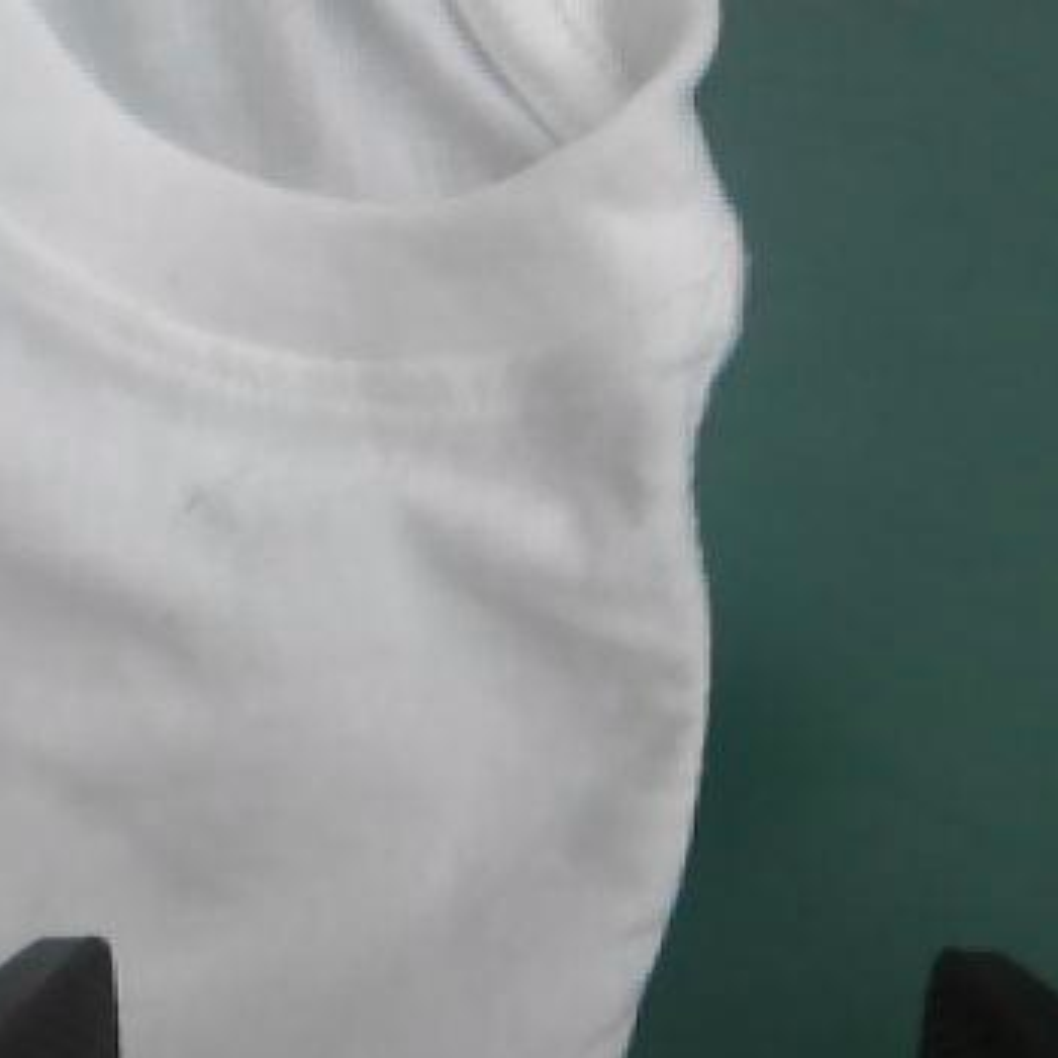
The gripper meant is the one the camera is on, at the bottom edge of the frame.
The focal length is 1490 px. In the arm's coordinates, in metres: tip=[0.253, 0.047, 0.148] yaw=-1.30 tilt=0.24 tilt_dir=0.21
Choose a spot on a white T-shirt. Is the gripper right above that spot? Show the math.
White T-shirt: at (119, 438)
Spot straight below the gripper: (504, 840)
Gap right in the picture ≈ -0.047 m
Gap up in the picture ≈ 0.050 m
Picture right, in the arm's axes = (cos(yaw), sin(yaw)) = (cos(-1.30), sin(-1.30)) = (0.267, -0.964)
Picture up, in the arm's axes = (-sin(yaw), cos(yaw)) = (0.964, 0.267)
Move = gap right * picture right + gap up * picture up = -0.047 * (0.267, -0.964) + 0.050 * (0.964, 0.267) = (0.036, 0.059) m
Goal = tip + move = (0.253, 0.047) + (0.036, 0.059) = (0.289, 0.106) m
Length of the move = sqrt(0.036^2 + 0.059^2) = 0.069 m
Lined up (within 0.02 m)? 0.069 >= 0.02, so no
